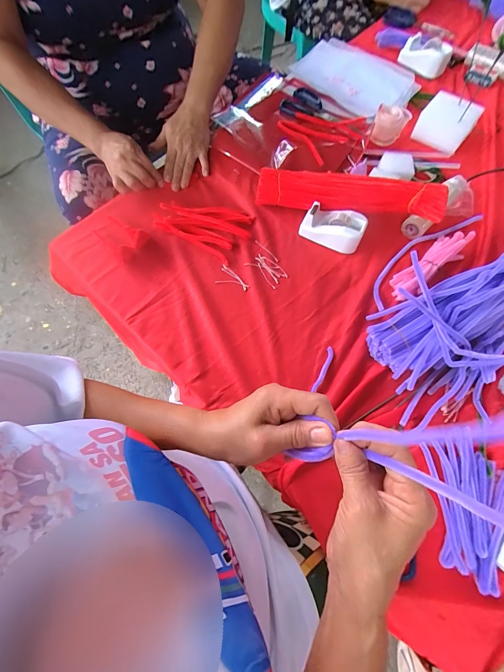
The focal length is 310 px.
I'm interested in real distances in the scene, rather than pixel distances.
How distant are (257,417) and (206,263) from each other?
1.162 ft

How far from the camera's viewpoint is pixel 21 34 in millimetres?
567

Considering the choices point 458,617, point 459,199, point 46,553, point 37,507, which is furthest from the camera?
point 459,199

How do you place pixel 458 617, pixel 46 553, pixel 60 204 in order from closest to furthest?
pixel 46 553
pixel 458 617
pixel 60 204

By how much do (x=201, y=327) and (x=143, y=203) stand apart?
27.5 cm

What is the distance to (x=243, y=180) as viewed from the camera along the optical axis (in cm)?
59.5

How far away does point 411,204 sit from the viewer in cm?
47.2

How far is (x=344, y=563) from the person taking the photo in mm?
208

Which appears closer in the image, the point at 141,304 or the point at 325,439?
the point at 325,439

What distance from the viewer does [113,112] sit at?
707mm

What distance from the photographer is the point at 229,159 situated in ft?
2.03

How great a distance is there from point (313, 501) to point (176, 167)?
0.63 m

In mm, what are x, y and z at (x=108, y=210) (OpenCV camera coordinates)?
(-273, -239, 581)

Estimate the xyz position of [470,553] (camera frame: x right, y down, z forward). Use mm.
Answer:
(254, 253, 355)

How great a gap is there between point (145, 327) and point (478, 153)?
0.74 meters

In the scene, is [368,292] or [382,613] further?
[368,292]

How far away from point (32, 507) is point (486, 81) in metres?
1.05

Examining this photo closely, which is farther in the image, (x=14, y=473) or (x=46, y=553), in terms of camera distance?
(x=14, y=473)

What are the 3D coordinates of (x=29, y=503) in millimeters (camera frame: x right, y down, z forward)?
(-121, 91, 166)

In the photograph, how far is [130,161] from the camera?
0.56 metres

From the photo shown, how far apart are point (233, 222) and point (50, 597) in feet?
1.74

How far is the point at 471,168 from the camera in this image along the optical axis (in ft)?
2.01

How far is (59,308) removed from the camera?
3.876 feet
